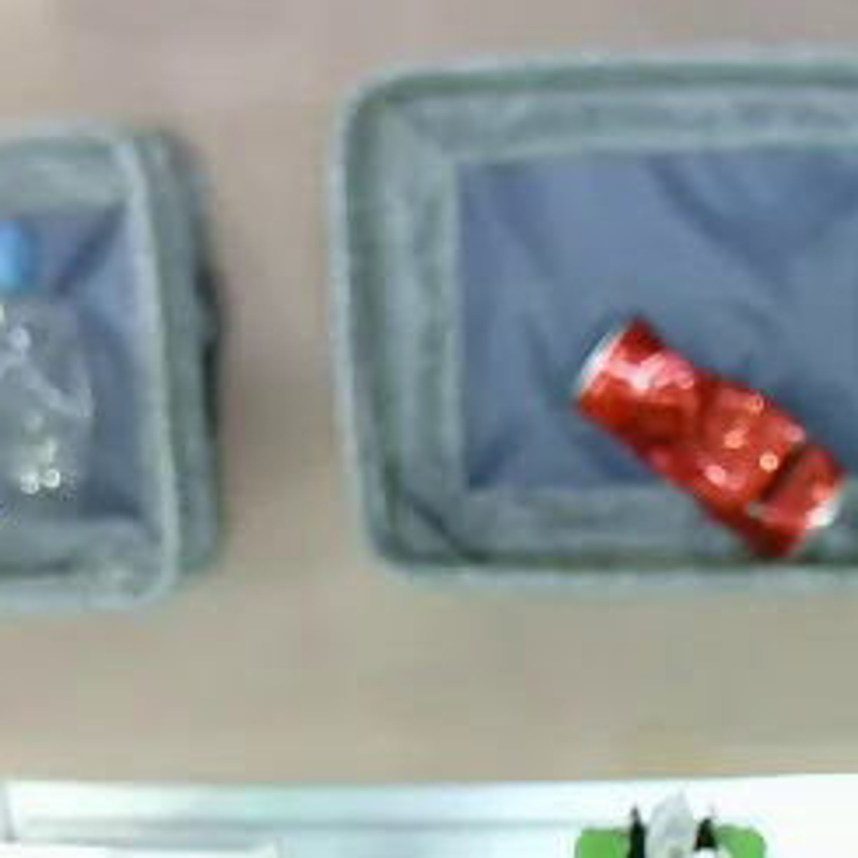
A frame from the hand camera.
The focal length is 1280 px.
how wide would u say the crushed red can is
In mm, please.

56 mm

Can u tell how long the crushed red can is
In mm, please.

126 mm

